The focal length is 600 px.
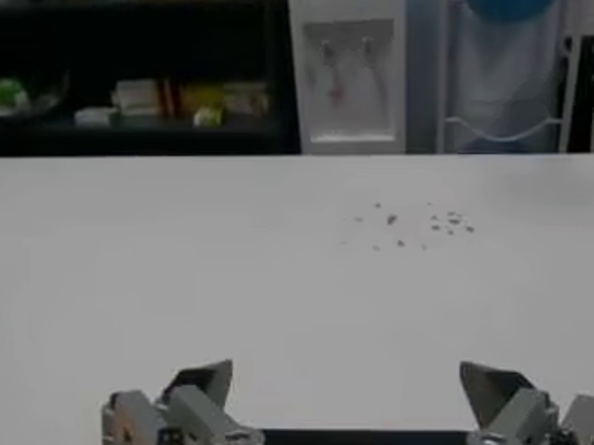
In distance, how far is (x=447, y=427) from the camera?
0.318m

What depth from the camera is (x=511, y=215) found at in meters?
0.520

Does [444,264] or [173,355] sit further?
[444,264]

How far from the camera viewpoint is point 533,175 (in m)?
0.587

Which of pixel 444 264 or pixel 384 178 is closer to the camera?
pixel 444 264

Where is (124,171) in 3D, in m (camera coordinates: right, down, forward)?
(-0.194, -0.057, 0.687)

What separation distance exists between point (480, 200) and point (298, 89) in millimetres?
1138

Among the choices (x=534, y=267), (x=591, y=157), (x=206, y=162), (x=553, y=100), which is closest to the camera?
(x=534, y=267)

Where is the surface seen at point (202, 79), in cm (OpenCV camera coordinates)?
(-31.7, -48.3, 205.3)

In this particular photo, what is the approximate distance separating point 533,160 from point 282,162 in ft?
0.880

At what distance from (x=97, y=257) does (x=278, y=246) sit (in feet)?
0.513

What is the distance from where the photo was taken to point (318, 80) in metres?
1.607

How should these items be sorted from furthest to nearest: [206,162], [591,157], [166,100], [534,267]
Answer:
[166,100]
[206,162]
[591,157]
[534,267]

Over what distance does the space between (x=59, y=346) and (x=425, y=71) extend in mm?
1661

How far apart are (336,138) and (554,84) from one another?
2.282 ft

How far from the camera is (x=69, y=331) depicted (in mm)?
426

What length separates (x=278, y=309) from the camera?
1.402 ft

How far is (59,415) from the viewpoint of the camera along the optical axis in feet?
1.161

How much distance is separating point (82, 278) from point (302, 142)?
1.247 m

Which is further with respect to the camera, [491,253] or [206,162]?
[206,162]

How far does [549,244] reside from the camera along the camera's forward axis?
471mm

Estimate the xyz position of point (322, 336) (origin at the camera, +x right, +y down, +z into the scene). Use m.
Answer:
(0.017, 0.076, 0.396)

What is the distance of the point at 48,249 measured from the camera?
1.765ft
